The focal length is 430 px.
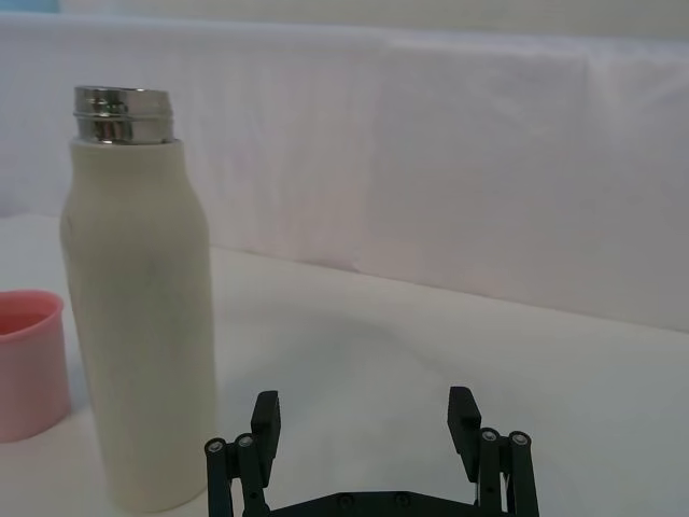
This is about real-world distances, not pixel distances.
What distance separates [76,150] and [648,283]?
546 millimetres

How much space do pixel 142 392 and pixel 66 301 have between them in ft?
1.062

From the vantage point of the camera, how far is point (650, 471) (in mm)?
291

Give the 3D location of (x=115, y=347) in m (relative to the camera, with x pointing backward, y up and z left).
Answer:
(-0.197, -0.038, 0.109)

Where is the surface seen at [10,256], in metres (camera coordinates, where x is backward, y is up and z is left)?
(-0.549, 0.011, 0.441)

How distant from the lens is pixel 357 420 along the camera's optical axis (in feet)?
1.056

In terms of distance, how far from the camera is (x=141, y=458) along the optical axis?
224mm

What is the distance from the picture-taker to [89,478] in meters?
0.259

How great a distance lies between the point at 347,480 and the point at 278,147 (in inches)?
16.12

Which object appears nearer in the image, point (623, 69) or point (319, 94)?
point (623, 69)

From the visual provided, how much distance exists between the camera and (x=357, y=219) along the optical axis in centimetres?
55.1

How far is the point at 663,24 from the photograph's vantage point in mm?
418

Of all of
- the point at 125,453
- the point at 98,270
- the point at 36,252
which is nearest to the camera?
the point at 98,270

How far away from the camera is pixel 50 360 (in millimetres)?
279

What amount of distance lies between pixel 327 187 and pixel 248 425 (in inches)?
12.81

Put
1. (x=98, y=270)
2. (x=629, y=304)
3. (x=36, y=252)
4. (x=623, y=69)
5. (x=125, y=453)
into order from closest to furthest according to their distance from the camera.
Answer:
(x=98, y=270)
(x=125, y=453)
(x=623, y=69)
(x=629, y=304)
(x=36, y=252)

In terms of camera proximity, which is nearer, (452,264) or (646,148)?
(646,148)

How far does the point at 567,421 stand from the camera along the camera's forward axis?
0.333m

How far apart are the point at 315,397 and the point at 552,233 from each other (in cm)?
32.9

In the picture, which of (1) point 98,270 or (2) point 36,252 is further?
(2) point 36,252

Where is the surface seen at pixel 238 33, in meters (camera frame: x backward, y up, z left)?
(-0.507, 0.279, 0.132)

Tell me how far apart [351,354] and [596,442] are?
0.209 meters

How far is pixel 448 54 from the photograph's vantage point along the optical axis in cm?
44.9
